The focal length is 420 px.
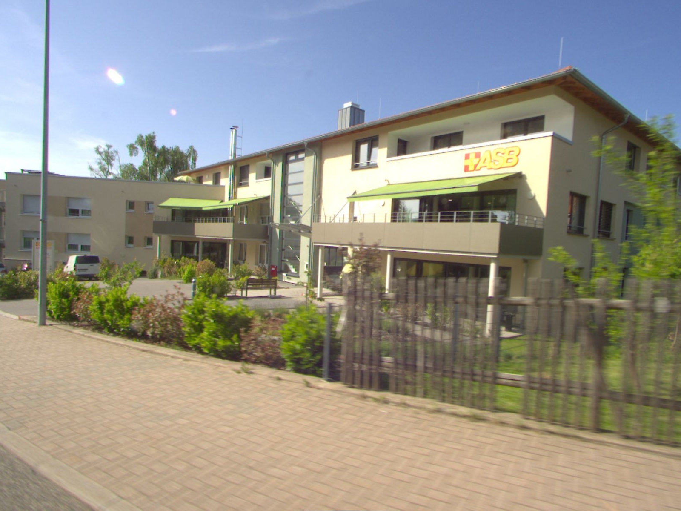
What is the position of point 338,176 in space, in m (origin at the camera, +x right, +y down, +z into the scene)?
(-0.13, -4.41, 24.37)

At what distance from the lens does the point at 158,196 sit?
36119mm

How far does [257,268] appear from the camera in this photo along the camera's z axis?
3163 centimetres

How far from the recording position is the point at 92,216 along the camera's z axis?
1418 inches

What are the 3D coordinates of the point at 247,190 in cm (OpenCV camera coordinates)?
(-736, -492, 3321)

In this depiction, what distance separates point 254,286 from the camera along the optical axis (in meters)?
20.2

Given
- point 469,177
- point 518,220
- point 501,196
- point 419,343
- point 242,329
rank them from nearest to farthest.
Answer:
point 242,329
point 419,343
point 518,220
point 469,177
point 501,196

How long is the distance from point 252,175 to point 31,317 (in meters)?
23.0

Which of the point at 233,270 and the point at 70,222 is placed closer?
the point at 233,270

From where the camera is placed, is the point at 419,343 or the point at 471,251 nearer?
the point at 419,343

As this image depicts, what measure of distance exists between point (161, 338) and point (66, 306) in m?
4.01

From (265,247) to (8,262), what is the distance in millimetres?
22962

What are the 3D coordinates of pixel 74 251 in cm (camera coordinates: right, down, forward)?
(-2291, -36, 3632)

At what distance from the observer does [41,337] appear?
27.5 ft

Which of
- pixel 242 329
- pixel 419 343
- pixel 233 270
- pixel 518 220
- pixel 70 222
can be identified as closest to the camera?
pixel 242 329

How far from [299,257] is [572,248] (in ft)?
50.6

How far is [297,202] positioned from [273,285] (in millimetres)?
8331

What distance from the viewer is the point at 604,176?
720 inches

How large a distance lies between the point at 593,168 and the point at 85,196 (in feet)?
122

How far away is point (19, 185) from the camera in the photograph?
35162 mm

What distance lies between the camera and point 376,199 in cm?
1779

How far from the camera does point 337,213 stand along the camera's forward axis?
79.7ft

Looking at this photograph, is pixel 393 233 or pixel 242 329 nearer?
pixel 242 329
